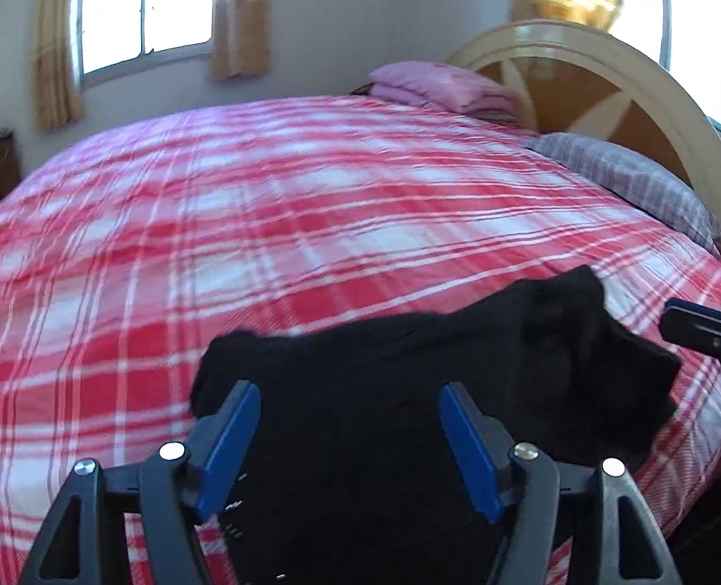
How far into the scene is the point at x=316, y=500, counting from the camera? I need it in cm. 10.9 centimeters
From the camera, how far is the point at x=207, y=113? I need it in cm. 94.6 centimeters
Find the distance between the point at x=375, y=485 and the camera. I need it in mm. 113 millimeters
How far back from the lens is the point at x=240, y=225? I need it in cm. 32.2 centimeters
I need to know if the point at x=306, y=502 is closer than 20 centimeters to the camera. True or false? true
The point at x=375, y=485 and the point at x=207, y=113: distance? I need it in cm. 123.0 centimeters
